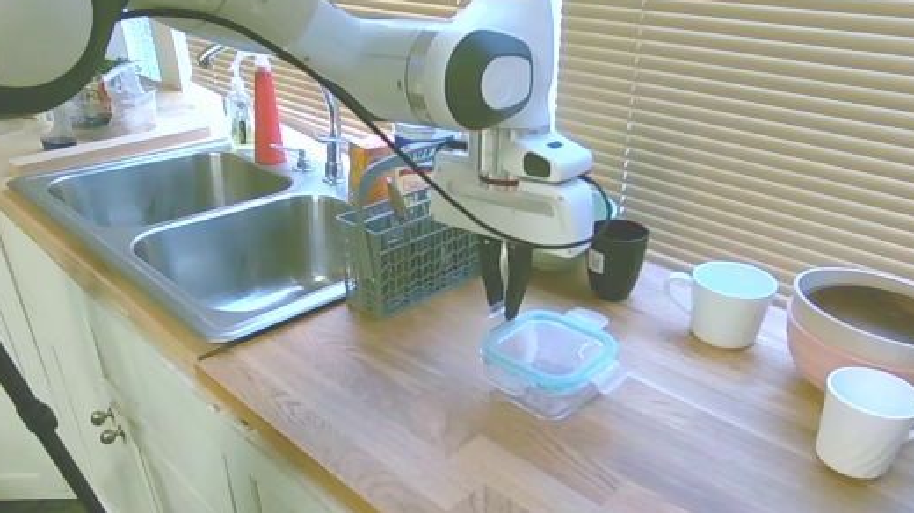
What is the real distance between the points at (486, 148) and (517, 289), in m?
0.171
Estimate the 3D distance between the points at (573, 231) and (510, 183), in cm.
8.5
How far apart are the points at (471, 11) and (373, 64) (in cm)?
10.0
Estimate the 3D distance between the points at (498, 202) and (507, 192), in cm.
1.6
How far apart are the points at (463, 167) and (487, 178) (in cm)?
4.6
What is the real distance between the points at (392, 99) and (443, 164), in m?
0.153
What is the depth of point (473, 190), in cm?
75.5
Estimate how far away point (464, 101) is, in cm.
58.3
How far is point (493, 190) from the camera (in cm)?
73.6
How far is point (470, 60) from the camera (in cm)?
57.1
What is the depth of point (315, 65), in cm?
59.4
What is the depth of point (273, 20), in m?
0.424
